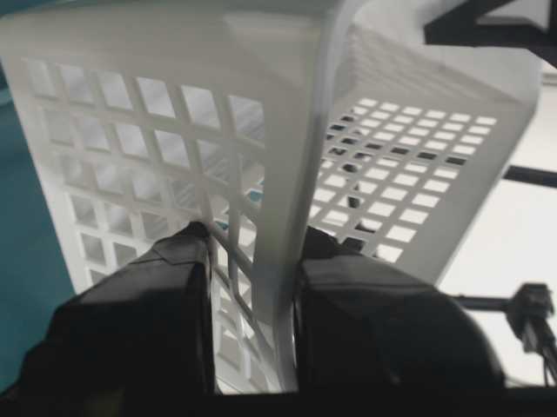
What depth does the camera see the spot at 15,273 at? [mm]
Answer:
About 585 millimeters
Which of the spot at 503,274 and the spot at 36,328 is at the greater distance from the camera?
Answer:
The spot at 503,274
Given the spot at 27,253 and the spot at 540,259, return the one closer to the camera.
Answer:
The spot at 27,253
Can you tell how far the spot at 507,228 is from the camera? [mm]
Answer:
About 1188 millimeters
